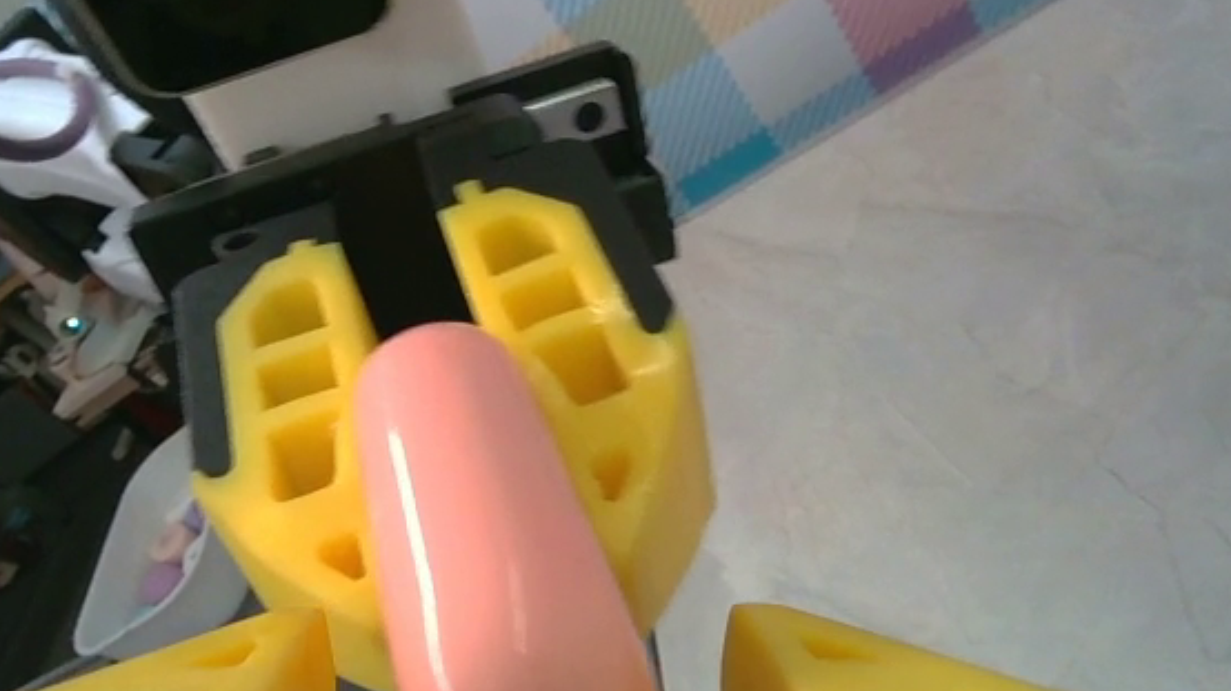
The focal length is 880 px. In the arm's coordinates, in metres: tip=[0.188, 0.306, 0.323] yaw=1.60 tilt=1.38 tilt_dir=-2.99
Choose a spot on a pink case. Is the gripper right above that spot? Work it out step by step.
Pink case: pixel (501, 609)
Going straight down, the gripper lands at: (525, 652)
Error right in the image ≈ 0.013 m (as if seen from straight overhead; perspective puts the point's pixel left of the landing spot)
Error up in the image ≈ -0.011 m (as if seen from straight overhead; perspective puts the point's pixel above the landing spot)
Image right, in the arm's axes = (cos(yaw), sin(yaw)) = (cos(1.60), sin(1.60)) = (-0.029, 1.000)
Image up, in the arm's axes = (-sin(yaw), cos(yaw)) = (-1.000, -0.029)
Move = error right × image right + error up × image up = 0.013 × (-0.029, 1.000) + (-0.011) × (-1.000, -0.029) = (0.011, 0.013) m
Target = tip + move = (0.188, 0.306) + (0.011, 0.013) = (0.199, 0.319) m
Distance to move = √(0.011² + 0.013²) = 0.017 m
Lined up (within 0.02 m)? 0.017 < 0.02, so yes
